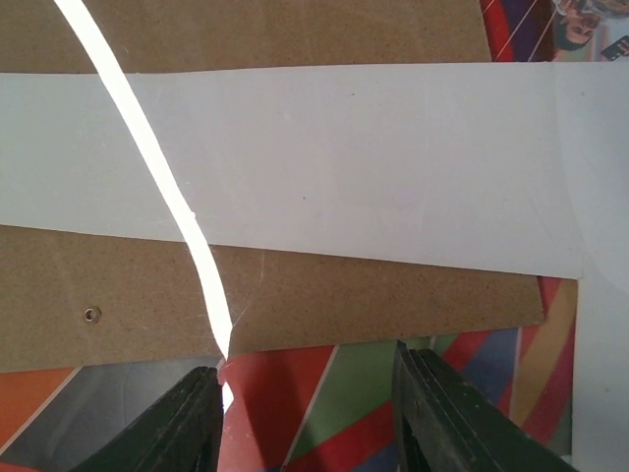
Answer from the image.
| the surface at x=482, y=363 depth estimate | 9 centimetres. |
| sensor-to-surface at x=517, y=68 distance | 10 centimetres. |
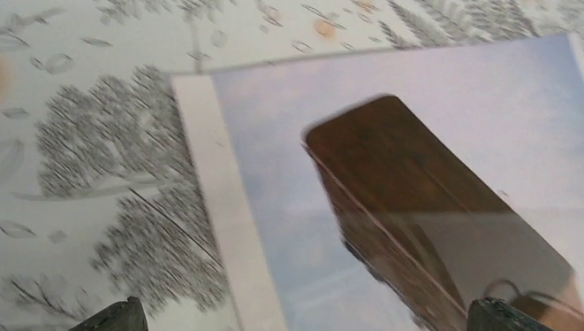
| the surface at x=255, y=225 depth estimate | 15 centimetres. |
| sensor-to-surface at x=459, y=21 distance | 23 centimetres. |
